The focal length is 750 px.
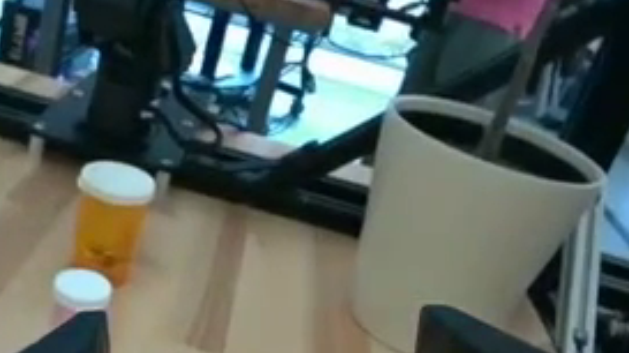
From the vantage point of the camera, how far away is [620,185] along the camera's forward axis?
415.7 centimetres

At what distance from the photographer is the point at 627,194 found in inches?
159.42

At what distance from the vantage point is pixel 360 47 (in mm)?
3747

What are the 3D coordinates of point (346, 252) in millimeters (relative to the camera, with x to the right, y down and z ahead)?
(23, 60, 596)

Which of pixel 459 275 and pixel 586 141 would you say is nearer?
pixel 459 275

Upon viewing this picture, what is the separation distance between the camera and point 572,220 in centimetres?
45.7

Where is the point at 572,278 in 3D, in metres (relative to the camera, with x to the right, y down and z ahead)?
(0.184, 0.075, 0.574)

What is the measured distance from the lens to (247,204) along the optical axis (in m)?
0.62

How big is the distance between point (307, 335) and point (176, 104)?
296 mm

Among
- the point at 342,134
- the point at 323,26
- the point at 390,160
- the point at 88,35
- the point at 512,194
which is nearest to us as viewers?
the point at 512,194

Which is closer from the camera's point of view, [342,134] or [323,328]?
[323,328]

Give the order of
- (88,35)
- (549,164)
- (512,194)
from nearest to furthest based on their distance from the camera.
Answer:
(512,194) → (549,164) → (88,35)

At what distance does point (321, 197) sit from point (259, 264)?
11.7 cm

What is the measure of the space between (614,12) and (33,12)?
7.442 feet

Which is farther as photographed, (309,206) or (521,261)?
(309,206)

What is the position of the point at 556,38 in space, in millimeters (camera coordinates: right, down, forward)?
(171, -99, 580)

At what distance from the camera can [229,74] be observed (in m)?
3.25

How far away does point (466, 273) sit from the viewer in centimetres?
45.6

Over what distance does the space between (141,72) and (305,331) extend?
0.26 m

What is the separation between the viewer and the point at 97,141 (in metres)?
0.59

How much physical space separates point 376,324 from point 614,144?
0.834 ft

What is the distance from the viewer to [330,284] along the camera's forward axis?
538 mm

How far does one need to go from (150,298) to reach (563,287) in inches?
12.14
